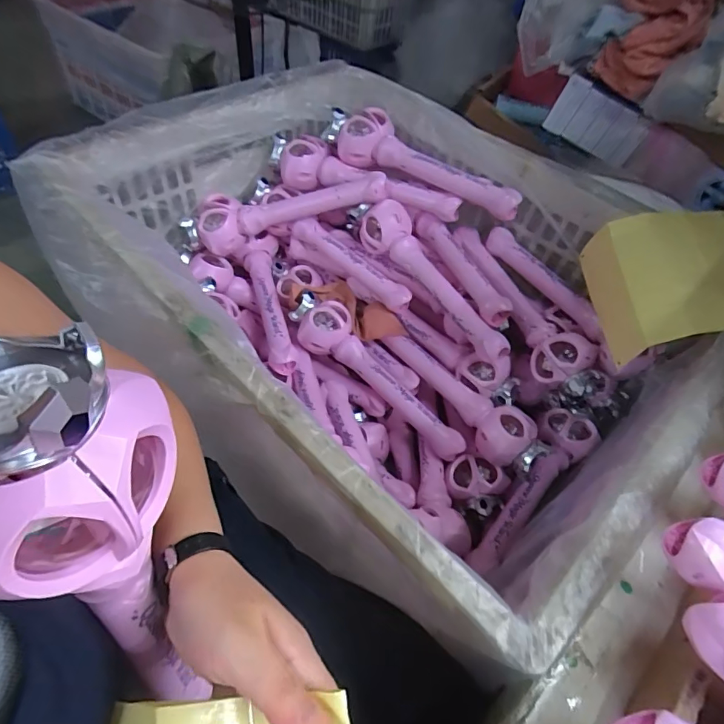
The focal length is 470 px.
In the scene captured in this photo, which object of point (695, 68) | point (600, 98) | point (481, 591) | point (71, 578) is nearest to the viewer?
point (71, 578)

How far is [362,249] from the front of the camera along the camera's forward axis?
86.0 centimetres

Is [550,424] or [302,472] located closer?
[302,472]

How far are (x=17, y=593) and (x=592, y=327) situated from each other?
77.3cm

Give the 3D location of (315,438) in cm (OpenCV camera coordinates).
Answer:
(-4.2, 6.9, 41.7)

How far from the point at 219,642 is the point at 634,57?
873 millimetres

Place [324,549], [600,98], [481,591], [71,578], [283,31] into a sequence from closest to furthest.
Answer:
1. [71,578]
2. [481,591]
3. [324,549]
4. [600,98]
5. [283,31]

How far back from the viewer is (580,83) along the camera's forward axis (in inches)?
29.66

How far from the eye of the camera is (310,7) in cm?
163.2

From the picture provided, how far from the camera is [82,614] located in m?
0.241

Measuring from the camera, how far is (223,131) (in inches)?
29.56

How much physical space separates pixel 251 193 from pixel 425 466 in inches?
23.30

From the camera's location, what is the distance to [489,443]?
70.2cm

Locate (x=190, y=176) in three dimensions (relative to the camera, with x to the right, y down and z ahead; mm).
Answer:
(-297, -319, 795)

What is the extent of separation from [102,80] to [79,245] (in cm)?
157.1

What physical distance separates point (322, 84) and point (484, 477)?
0.749 metres

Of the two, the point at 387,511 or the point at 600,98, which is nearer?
the point at 387,511

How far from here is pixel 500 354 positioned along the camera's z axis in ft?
2.461

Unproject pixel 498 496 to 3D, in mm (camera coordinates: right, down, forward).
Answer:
(209, 207, 724)

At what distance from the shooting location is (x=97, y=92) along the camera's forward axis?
178.4cm

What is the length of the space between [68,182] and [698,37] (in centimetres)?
86.9

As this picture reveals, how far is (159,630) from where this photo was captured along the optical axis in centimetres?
28.5

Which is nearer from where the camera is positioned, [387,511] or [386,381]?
[387,511]
